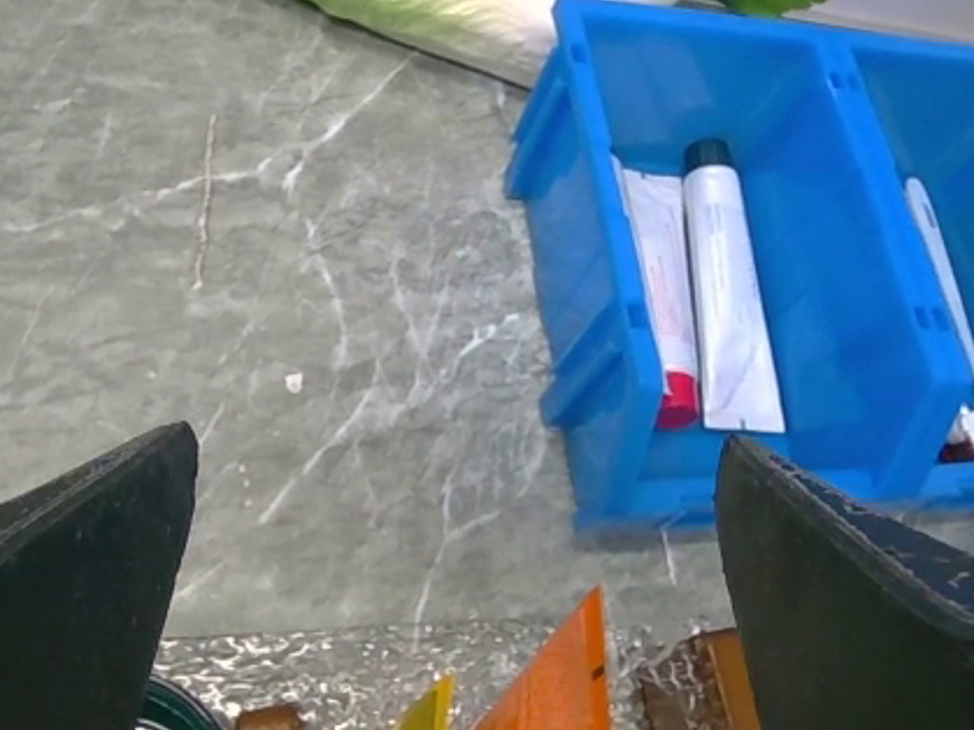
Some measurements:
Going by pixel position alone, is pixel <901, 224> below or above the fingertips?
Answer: above
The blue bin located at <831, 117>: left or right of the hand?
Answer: right
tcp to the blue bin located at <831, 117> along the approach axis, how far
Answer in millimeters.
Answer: 299 mm
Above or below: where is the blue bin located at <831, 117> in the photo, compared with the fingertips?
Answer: above
